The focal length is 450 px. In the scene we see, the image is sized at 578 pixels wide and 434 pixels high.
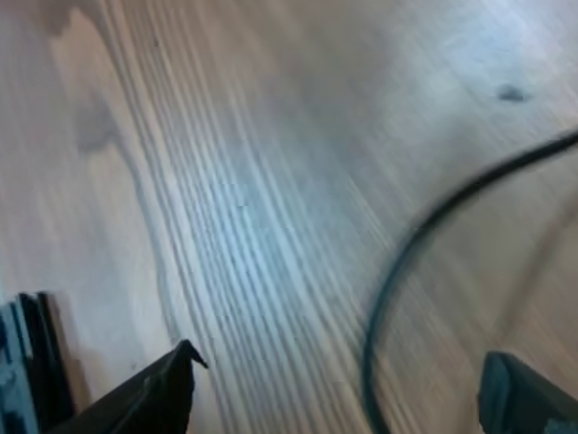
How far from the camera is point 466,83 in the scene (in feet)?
0.64

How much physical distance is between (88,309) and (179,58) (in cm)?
18.7

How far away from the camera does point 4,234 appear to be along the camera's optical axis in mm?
410

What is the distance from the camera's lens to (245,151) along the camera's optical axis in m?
0.27

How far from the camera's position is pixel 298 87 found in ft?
0.81

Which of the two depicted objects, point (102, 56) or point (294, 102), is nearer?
point (294, 102)

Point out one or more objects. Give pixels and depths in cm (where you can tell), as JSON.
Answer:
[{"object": "arm mounts", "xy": [4, 363], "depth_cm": 34.4}, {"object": "cable", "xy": [374, 335]}]

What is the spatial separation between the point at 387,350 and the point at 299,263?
0.209 feet

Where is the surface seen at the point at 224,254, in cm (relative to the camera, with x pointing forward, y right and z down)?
(26.7, -3.6, 2.2)

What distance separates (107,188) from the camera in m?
0.34

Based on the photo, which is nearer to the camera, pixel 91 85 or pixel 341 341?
pixel 341 341

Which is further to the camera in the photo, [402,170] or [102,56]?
[102,56]

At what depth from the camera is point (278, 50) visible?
25.8 centimetres

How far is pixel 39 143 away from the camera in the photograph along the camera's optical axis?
394 millimetres

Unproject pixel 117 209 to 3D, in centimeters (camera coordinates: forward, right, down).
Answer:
(32.7, -11.8, -0.5)

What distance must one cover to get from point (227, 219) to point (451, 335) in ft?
0.47

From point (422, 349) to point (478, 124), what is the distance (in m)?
0.10

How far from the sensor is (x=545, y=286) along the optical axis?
169 mm
